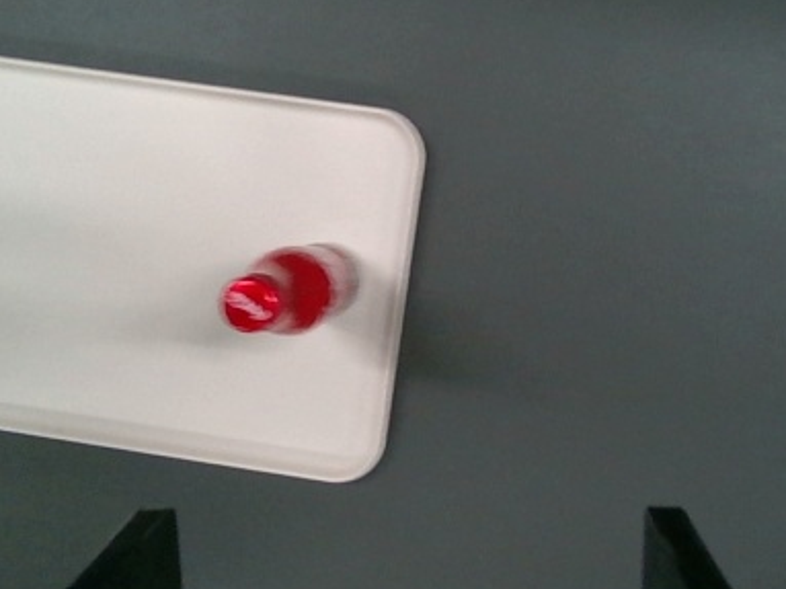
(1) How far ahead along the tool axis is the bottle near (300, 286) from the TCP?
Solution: 25.4 cm
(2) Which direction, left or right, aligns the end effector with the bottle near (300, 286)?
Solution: left
